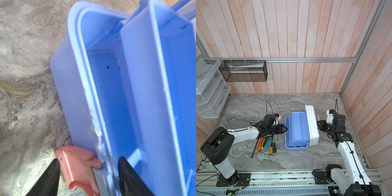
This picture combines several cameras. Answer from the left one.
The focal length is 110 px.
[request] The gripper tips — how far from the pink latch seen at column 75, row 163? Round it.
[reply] Around 3 cm, I'd say.
